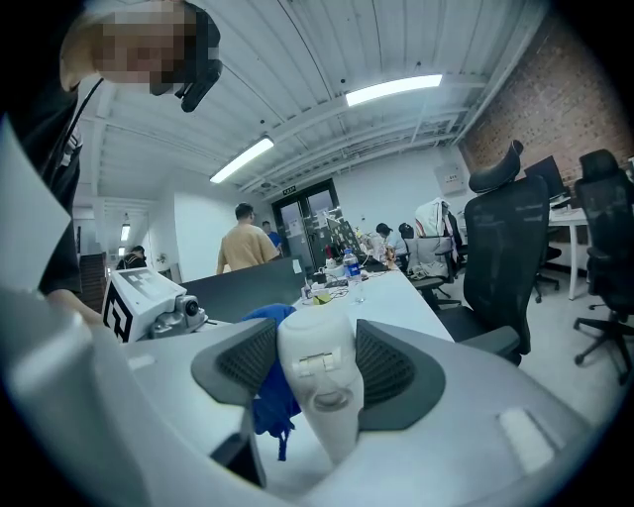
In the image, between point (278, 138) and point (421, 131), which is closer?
point (278, 138)

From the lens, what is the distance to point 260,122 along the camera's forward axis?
1630 mm

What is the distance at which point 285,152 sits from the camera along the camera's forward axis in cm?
245.7

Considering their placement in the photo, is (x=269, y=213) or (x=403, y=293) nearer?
(x=403, y=293)

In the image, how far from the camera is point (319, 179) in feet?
11.769

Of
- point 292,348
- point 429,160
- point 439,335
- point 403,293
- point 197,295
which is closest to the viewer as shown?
point 292,348

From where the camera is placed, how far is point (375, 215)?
3112 millimetres

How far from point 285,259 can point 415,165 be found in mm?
3516

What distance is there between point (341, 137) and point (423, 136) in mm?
1805

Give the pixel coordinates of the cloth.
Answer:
(266, 396)

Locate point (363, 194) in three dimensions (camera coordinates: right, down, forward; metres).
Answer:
(1.031, -1.213, 3.183)

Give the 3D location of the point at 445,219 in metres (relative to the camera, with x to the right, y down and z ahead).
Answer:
(1.340, -0.307, 1.278)

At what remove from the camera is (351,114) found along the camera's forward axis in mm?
1794

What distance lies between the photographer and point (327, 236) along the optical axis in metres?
3.716

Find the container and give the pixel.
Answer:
(320,387)

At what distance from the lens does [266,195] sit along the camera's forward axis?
380.5 cm

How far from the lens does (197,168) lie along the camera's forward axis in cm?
203.0

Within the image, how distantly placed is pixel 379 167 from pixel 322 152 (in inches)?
55.47

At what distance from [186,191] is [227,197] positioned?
0.881m
